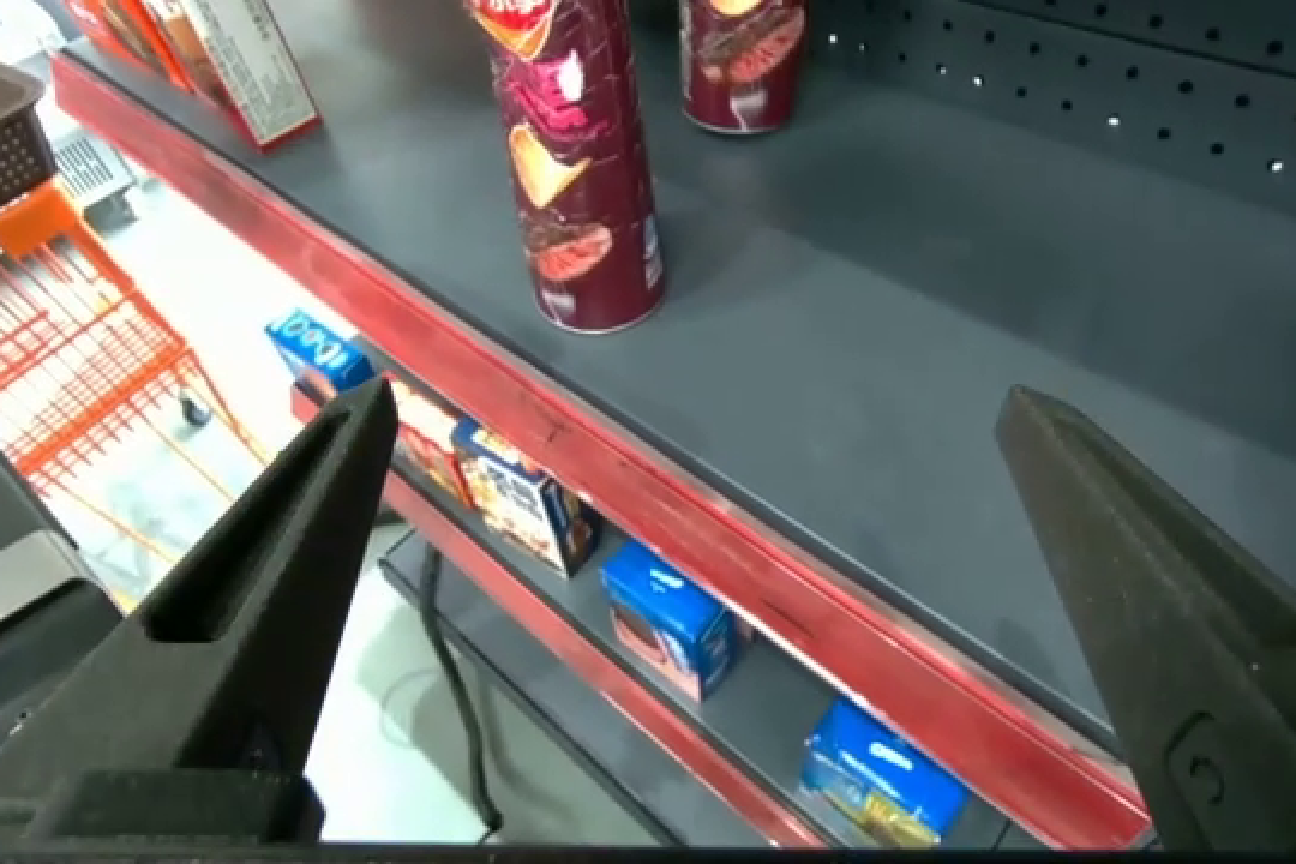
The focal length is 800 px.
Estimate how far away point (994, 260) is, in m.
0.382
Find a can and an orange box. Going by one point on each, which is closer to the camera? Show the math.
Can: at (562, 61), depth ≈ 26.9 cm
Orange box: at (135, 39), depth ≈ 55.8 cm
Depths: 26.9 < 55.8
Closer: can
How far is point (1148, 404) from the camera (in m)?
0.324
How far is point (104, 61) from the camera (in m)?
0.612
